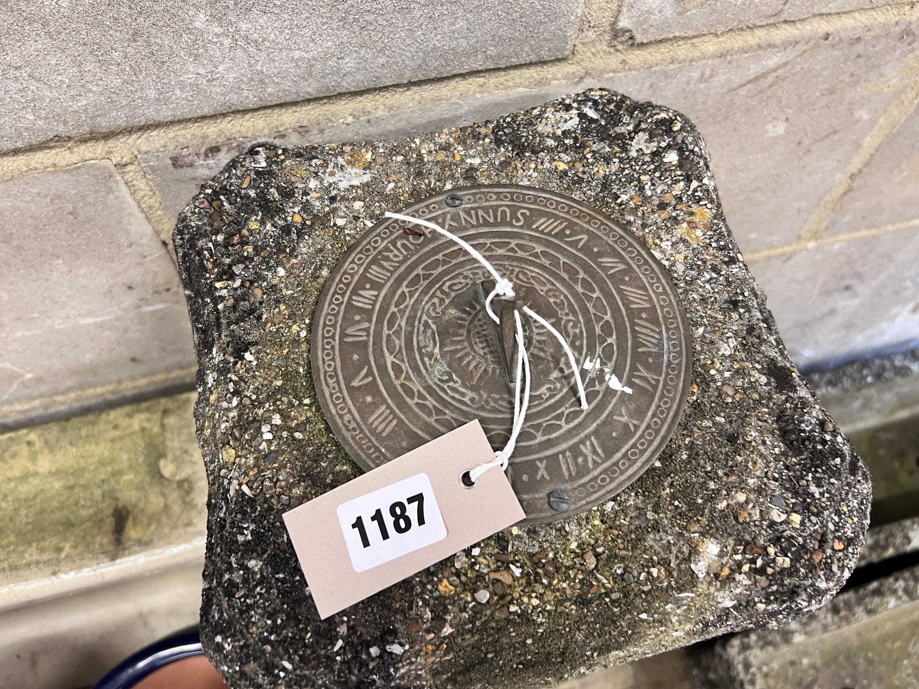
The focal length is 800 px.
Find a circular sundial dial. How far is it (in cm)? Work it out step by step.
Pixel: (466, 359)
Edge pixels: (317, 307), (686, 379)
Size in pixels = √((686 − 317)² + (379 − 307)²) = 376 px
Real size ≈ 15.1 cm
Distance from the camera = focal length × real size / size in pixels = 800 × 15.1 / 376 = 32.1 cm
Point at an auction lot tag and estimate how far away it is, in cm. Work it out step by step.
Pixel: (400, 518)
Edge pixels: (304, 568), (499, 468)
Size in pixels = √((499 − 304)² + (568 − 468)²) = 219 px
Real size ≈ 8.0 cm
Distance from the camera = focal length × real size / size in pixels = 800 × 8.0 / 219 = 29.2 cm
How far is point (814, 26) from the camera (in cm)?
40.2
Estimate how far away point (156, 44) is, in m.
0.33
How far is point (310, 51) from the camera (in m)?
0.35
